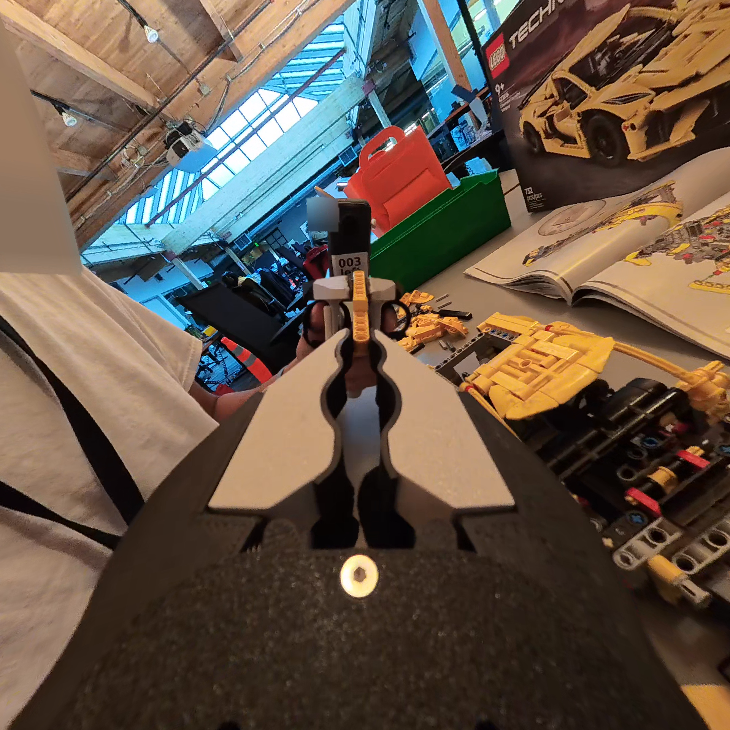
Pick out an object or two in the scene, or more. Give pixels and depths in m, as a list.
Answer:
- yellow holed beam [361,312]: 0.153 m
- green bin [438,233]: 0.573 m
- open instruction booklet [616,268]: 0.256 m

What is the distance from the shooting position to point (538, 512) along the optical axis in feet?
0.205

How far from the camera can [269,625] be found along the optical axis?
0.044 metres

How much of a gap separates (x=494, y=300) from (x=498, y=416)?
283 mm

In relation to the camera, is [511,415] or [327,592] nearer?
[327,592]

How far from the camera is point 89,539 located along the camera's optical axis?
213 millimetres

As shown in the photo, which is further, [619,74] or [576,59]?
[576,59]

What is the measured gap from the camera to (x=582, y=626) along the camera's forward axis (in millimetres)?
44

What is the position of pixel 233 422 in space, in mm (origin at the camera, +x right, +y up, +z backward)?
(-36, -16, -84)

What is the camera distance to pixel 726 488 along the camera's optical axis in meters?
0.120

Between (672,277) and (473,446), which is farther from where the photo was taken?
(672,277)

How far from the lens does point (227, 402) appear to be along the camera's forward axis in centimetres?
45.6

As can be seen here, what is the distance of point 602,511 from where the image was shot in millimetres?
151

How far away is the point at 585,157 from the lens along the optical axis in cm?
42.1

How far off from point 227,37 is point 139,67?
1.032 m

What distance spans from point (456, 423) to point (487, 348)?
0.218 m

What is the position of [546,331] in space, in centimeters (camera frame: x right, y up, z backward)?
(11.4, 2.1, -19.3)

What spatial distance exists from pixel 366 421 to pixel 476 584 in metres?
0.314
